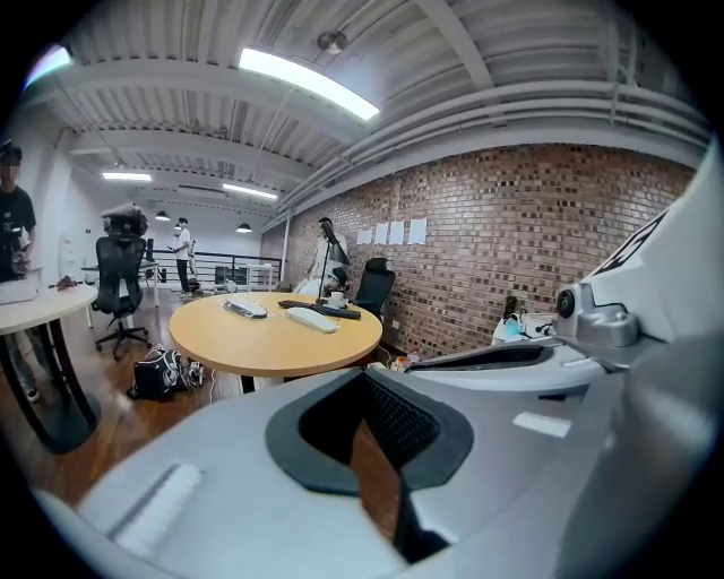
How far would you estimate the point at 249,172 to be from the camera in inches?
116.35

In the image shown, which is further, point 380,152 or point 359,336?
point 380,152

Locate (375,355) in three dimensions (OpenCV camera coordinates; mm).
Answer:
(169, 838, 1976)

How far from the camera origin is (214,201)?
362.9cm

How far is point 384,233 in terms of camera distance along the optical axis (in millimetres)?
2255

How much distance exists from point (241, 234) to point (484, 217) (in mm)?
5760

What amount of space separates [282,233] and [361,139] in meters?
4.058

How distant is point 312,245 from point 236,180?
2818mm

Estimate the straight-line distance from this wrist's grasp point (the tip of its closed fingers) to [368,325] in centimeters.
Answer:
70.1

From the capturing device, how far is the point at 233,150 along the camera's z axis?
2094mm

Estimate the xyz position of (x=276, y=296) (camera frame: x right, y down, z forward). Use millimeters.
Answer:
(-575, 71, 1096)

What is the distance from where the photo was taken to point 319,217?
3675mm

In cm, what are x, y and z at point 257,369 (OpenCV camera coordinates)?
(-24.7, 19.8, 34.8)

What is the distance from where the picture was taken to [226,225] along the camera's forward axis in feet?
13.347

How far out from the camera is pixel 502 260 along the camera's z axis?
1230mm

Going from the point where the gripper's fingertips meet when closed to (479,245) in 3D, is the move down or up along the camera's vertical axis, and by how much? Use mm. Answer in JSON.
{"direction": "up", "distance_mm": 430}

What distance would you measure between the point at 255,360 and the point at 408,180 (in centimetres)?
237.7

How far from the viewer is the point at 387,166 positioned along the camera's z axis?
2.207 metres

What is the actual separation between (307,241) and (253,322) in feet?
12.546

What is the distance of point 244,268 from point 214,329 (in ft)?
15.335

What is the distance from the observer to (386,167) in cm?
222.4

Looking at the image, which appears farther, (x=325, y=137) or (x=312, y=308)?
(x=325, y=137)

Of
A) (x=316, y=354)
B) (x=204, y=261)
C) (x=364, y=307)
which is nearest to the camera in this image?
(x=316, y=354)

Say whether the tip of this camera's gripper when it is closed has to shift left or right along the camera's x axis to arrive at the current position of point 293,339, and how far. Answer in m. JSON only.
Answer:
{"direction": "left", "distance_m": 0.233}

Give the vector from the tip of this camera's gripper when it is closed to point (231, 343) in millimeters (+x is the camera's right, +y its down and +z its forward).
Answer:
(-393, 116, 314)

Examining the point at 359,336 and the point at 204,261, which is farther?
the point at 204,261

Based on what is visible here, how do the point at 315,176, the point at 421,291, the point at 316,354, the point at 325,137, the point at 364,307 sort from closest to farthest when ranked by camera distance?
the point at 316,354 < the point at 364,307 < the point at 421,291 < the point at 325,137 < the point at 315,176
